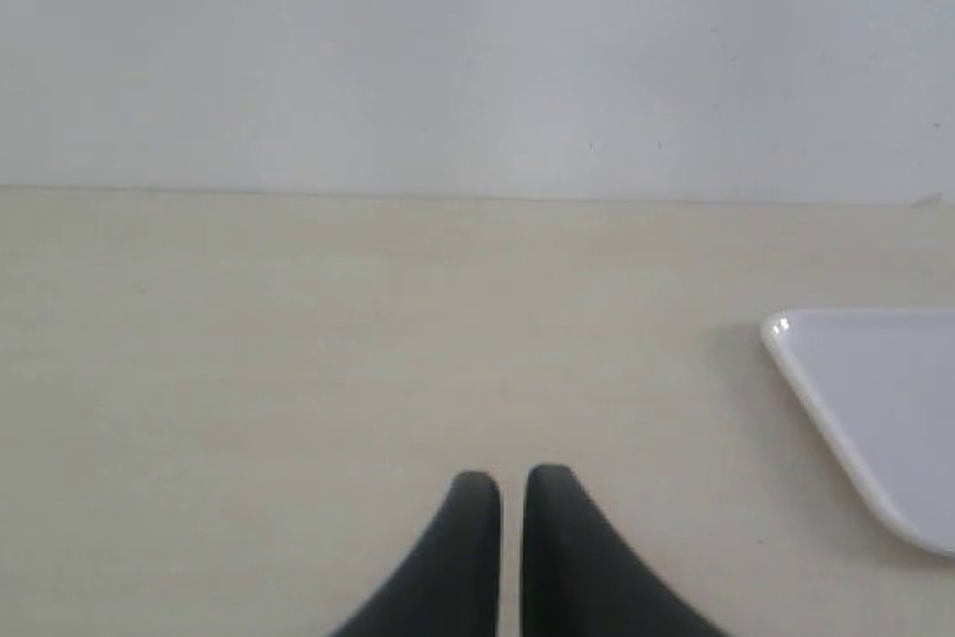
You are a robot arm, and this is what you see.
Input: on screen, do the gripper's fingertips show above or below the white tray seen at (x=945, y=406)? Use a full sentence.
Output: In the shot, the gripper's fingertips are below the white tray seen at (x=945, y=406).
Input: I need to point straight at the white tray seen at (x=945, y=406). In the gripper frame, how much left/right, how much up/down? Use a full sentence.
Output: Aligning the claw with the white tray seen at (x=945, y=406) in the gripper's own frame takes 22.4 centimeters to the right and 11.9 centimeters down.
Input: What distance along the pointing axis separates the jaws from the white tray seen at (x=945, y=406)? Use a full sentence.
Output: Projected onto the approach axis, the distance from the fingertips to the white tray seen at (x=945, y=406) comes to 31.2 centimeters.
